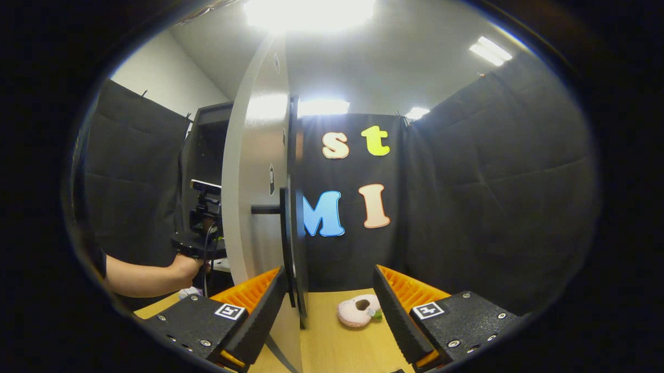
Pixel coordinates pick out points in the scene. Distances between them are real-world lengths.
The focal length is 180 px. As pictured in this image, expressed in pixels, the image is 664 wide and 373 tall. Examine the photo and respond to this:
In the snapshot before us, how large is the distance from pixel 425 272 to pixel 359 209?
61.8 centimetres

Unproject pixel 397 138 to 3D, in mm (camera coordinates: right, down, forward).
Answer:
(529, -446, 1314)

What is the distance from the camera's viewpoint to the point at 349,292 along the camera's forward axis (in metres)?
0.73

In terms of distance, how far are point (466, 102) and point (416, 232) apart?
99.0 cm

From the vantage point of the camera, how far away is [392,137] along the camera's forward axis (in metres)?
1.32

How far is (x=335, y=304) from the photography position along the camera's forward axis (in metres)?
0.62

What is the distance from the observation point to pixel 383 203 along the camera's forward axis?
108.7 cm

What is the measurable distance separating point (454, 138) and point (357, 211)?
0.79m

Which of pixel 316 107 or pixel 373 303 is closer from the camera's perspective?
pixel 373 303

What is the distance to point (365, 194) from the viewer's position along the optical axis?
1.10m

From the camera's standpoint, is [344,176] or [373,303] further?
[344,176]

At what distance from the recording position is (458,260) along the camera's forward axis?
652mm

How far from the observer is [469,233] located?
0.65m

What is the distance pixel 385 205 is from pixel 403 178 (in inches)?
10.57

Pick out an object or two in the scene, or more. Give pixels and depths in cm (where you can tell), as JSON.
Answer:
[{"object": "pale pink round coaster", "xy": [357, 312], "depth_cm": 44.0}, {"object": "white cabinet door", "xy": [253, 207]}, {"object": "wooden table", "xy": [335, 344]}]

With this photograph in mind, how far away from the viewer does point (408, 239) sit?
1.01 metres

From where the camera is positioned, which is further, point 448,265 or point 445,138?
point 445,138

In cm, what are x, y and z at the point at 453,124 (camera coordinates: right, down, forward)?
(74.3, -43.8, 82.6)
